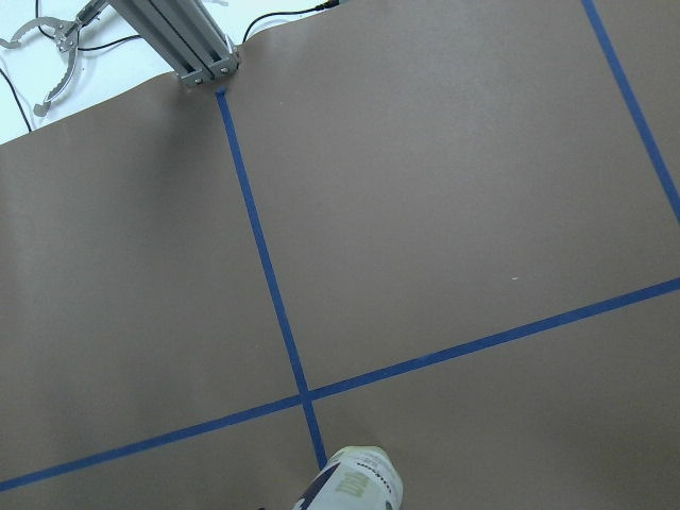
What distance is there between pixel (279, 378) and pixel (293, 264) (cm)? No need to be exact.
12 cm
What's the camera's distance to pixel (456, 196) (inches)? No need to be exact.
20 in
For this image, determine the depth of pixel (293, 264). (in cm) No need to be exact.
52 cm
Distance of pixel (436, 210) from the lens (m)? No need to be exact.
0.50 m
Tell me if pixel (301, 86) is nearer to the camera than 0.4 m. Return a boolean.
false
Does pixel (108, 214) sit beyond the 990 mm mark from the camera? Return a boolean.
false
